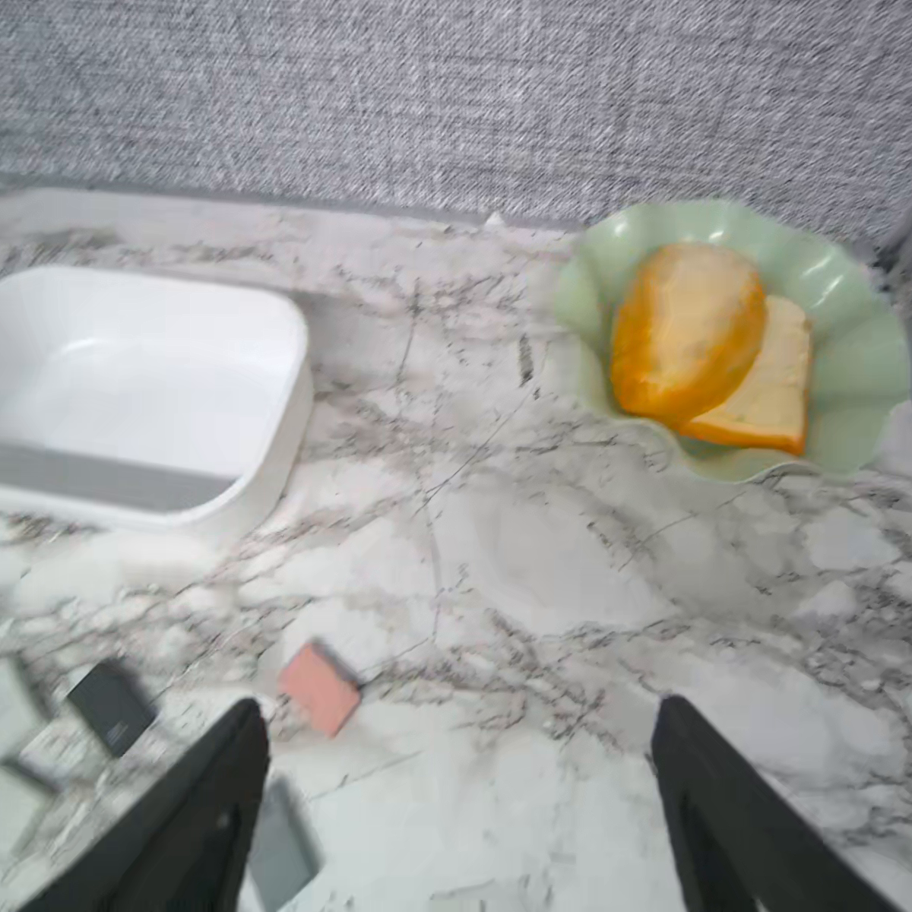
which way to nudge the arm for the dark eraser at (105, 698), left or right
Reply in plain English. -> I'd say left.
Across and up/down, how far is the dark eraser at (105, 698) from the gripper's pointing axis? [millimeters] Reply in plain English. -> You'd move 201 mm left and 158 mm down.
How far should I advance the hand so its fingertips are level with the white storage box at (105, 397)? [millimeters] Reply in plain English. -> Around 303 mm to go.
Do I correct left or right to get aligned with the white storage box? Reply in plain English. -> Confirmed: left.
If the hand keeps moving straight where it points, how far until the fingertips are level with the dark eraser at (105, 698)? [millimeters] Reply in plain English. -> About 131 mm, forward only.
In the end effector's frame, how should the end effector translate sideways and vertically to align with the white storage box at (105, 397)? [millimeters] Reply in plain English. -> Go 280 mm left and 60 mm down.
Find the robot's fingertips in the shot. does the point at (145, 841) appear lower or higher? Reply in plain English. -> The point at (145, 841) is lower in the shot.
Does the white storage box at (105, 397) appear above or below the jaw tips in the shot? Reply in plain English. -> The white storage box at (105, 397) appears above the jaw tips in the shot.
